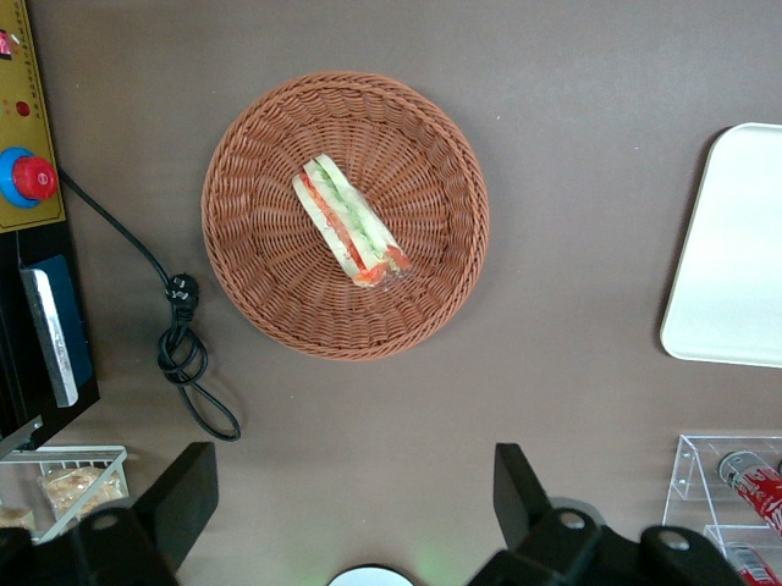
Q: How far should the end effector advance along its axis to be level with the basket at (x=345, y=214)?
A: 29.7 centimeters.
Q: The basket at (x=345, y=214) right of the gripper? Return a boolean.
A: False
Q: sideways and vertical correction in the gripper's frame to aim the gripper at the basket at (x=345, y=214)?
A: Left by 3.2 centimeters / up by 8.4 centimeters.
